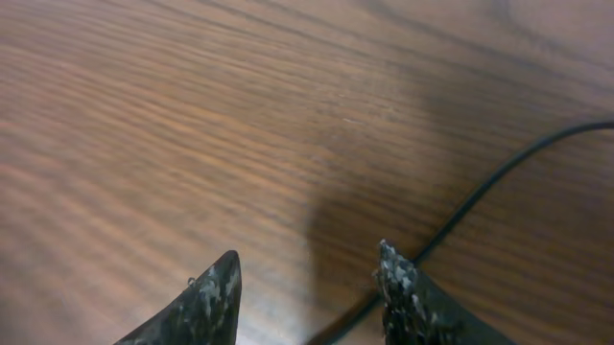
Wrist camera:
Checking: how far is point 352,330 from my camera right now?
131 mm.
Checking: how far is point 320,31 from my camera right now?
181 mm.
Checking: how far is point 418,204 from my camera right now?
144 mm.
